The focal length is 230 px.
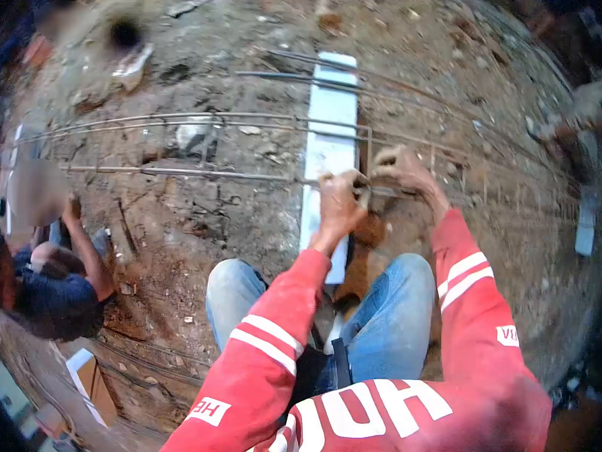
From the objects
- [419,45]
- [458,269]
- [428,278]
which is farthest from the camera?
[419,45]

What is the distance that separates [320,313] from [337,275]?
357mm

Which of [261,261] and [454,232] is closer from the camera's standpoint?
[454,232]

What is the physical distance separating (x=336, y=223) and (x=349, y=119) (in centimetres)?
28.0

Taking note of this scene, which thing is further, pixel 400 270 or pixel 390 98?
pixel 390 98

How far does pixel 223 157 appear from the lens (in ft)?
2.289

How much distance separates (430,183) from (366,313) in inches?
14.59

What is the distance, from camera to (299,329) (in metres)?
0.318

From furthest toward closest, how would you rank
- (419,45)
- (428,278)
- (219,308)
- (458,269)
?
1. (419,45)
2. (428,278)
3. (219,308)
4. (458,269)

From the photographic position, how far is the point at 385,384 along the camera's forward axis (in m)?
0.238

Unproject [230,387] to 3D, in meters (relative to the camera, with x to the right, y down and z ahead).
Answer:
(-0.082, 0.188, 0.212)

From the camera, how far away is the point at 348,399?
0.218 metres

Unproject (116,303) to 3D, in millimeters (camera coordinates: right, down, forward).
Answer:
(-826, 358, 750)

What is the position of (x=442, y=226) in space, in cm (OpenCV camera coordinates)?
(25.1, 0.3, 35.5)

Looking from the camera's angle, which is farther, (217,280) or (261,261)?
(261,261)

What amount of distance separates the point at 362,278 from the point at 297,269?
1.611 feet

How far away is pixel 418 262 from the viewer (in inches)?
19.13

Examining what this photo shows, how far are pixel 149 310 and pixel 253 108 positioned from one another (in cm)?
89.0

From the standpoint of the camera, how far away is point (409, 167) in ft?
1.299

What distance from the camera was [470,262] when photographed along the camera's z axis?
308 millimetres

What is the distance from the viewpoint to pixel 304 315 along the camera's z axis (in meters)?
0.327

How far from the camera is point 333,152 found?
0.523 m

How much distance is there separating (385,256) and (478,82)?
1.000m
